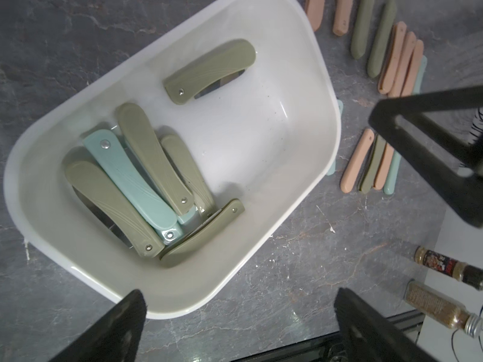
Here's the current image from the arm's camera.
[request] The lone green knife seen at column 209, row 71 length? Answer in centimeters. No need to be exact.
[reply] 10 centimeters
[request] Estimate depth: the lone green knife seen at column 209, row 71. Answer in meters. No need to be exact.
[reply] 0.19 meters
